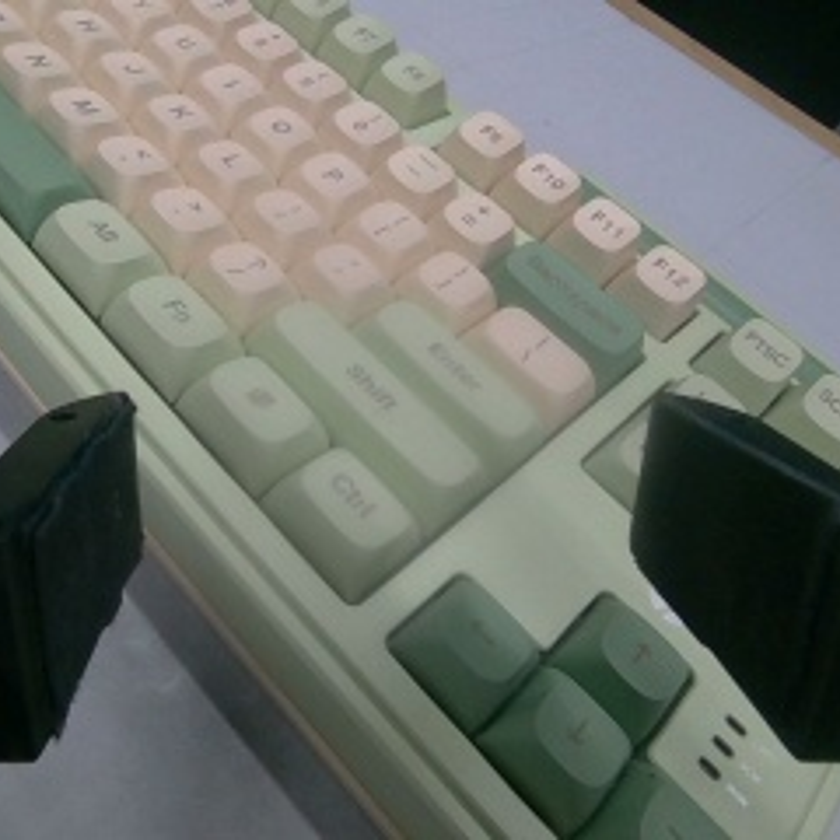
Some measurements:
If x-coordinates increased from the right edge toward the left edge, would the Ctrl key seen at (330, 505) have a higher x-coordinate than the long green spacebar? no
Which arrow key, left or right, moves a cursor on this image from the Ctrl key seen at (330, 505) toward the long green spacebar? left
